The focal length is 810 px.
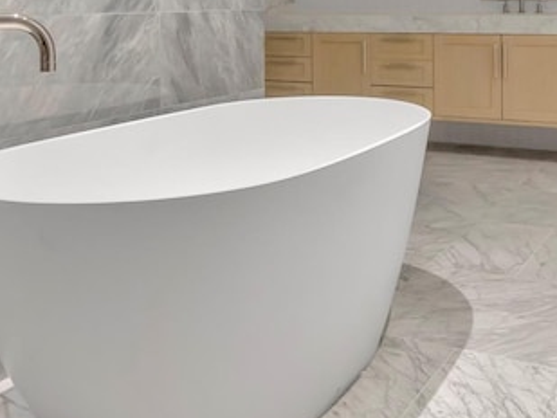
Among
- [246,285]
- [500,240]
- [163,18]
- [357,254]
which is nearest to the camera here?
[246,285]

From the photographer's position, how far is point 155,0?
8.44 ft

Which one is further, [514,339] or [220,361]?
[514,339]

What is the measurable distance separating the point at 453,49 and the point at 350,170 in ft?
10.8

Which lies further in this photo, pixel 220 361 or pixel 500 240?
pixel 500 240

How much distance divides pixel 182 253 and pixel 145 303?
0.35 ft

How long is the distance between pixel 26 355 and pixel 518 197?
296 centimetres

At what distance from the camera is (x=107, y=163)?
2.19 metres

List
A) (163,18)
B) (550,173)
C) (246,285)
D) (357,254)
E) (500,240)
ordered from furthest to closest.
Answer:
(550,173)
(500,240)
(163,18)
(357,254)
(246,285)

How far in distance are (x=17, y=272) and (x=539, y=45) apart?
3.72 metres

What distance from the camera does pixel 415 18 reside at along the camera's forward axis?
478cm

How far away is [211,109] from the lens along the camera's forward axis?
258 cm

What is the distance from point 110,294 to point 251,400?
15.1 inches

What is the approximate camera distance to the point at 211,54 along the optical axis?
284 centimetres

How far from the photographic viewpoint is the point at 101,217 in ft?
4.40

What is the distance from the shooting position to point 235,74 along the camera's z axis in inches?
117

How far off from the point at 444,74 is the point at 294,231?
3.48 meters

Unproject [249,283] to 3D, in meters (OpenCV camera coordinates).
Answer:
(-0.05, 0.13, 1.48)

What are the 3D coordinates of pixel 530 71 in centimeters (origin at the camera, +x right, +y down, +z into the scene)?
(144, -79, 449)

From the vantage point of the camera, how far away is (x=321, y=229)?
63.4 inches

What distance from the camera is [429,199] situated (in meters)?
3.96

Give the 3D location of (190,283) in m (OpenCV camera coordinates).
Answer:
(-0.15, 0.13, 1.42)
